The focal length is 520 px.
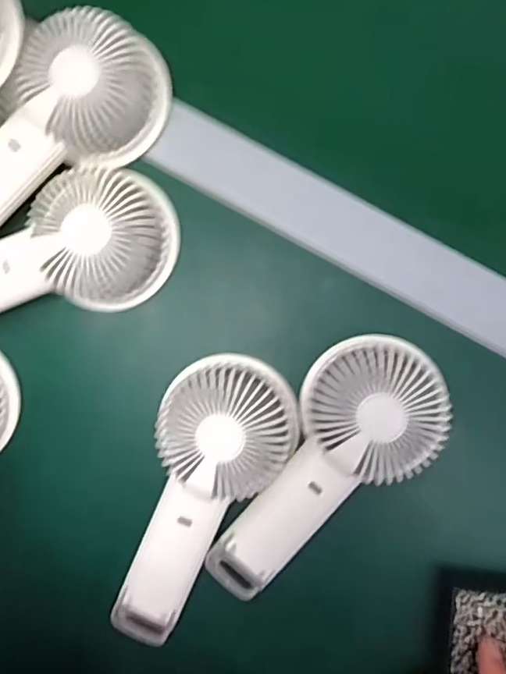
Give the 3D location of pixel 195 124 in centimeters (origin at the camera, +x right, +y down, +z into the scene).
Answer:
(-3.8, -13.9, 34.3)

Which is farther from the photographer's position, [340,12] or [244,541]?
[340,12]

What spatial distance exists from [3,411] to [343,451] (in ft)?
0.726

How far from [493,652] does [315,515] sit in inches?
5.11

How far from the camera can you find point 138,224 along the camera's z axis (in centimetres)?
31.3

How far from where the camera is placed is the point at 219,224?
0.341 meters

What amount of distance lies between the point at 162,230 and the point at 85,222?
4.8 cm

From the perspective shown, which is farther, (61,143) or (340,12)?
(340,12)

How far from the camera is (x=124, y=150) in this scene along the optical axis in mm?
337

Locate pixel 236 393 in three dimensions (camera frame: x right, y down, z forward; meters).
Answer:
(-0.010, 0.033, 0.307)

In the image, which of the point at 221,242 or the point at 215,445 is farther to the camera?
the point at 221,242

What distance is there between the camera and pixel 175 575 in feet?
1.044

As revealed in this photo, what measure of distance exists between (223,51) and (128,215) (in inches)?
10.99

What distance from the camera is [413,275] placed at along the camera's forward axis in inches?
13.08

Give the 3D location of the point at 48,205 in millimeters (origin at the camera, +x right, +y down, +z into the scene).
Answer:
(-122, -78, 312)

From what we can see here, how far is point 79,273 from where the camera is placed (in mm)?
313

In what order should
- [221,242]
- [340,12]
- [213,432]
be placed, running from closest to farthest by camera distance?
[213,432]
[221,242]
[340,12]

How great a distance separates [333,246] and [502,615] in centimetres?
24.9

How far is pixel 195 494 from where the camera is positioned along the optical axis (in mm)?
310

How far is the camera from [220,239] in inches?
13.46

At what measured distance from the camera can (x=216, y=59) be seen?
19.76 inches

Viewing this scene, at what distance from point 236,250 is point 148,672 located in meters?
0.285

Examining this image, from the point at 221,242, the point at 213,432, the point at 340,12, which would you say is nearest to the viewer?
the point at 213,432
